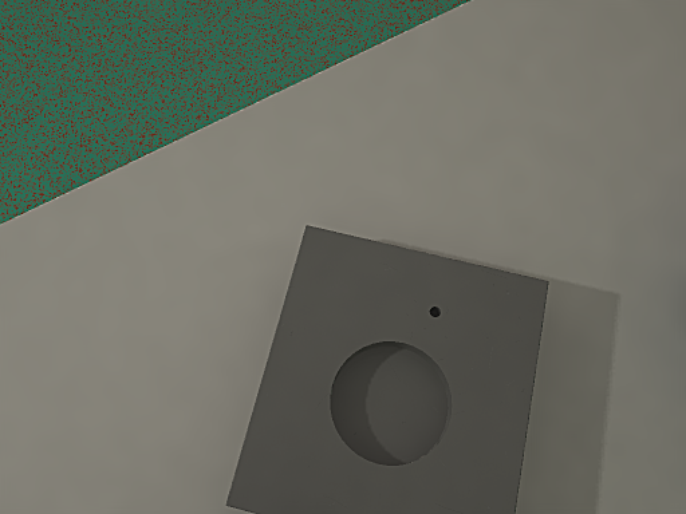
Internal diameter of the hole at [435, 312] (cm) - 0.5 cm
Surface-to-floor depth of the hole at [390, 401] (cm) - 1.0 cm
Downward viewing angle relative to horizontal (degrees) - 71°
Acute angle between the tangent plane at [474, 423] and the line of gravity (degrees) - 90°
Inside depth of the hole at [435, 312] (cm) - 0.7 cm
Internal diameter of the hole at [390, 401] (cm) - 5.0 cm
